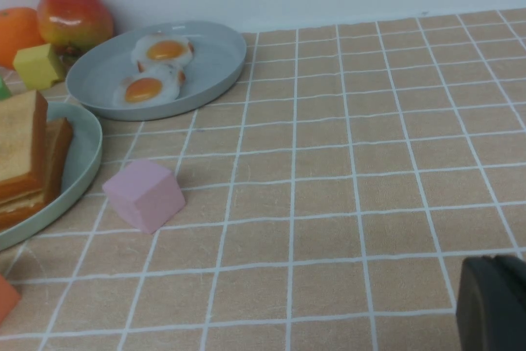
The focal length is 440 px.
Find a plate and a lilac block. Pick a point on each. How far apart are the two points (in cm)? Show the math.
Plate: pixel (103, 67), depth ~ 49.3 cm
Lilac block: pixel (143, 193), depth ~ 29.8 cm
Gap across the image ~ 18.1 cm
Depth gap = 49.3 - 29.8 = 19.5 cm
Straight-line distance = sqrt(gap across the image**2 + depth gap**2) = sqrt(18.1**2 + 19.5**2) = 26.6 cm
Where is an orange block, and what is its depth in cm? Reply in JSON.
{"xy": [7, 298], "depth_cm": 27.4}
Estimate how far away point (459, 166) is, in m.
0.337
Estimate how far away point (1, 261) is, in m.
0.308
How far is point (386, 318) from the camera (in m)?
0.252
